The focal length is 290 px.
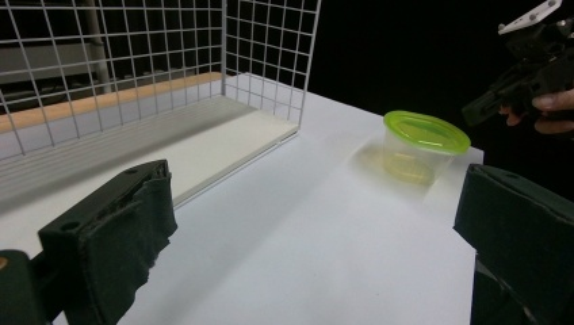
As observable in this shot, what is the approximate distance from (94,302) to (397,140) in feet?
1.11

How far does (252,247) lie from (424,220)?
185mm

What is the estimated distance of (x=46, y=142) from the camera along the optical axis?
328 millimetres

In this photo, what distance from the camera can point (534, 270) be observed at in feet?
0.22

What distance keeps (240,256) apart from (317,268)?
63 millimetres

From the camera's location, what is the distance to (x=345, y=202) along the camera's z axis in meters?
0.32

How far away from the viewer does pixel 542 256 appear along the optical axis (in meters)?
0.06

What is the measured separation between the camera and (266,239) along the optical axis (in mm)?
258

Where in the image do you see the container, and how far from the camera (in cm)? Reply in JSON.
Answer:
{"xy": [421, 145], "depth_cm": 32.6}

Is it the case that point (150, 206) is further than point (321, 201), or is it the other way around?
point (321, 201)

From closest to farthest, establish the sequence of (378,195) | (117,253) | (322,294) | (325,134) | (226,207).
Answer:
(117,253), (322,294), (226,207), (378,195), (325,134)

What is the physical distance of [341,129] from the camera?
47.6 centimetres

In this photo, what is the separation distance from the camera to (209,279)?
216mm

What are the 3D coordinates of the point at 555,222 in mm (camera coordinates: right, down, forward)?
(58, 13, 62)

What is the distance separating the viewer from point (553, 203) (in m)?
0.07

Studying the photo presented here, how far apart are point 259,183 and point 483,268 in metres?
0.26

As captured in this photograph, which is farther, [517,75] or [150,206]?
[517,75]

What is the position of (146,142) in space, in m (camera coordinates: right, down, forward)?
(-0.161, -0.022, 0.340)
